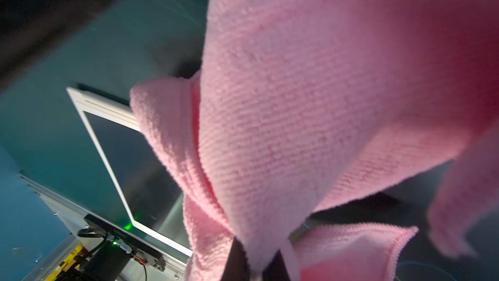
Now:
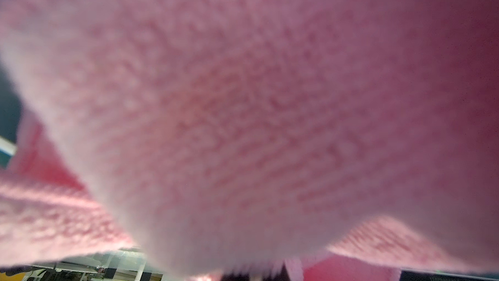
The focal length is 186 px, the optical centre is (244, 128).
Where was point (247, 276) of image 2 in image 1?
on the gripper
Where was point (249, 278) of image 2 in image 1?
on the gripper
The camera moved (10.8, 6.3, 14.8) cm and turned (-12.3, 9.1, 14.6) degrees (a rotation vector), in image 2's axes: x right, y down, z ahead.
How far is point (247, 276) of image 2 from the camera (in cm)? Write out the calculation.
In image 1: it moves with the camera, so can't triangulate
Depth by eye ≈ 7.0 cm
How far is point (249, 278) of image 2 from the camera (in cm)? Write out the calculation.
In image 1: it moves with the camera, so can't triangulate
Depth by eye ≈ 6.9 cm
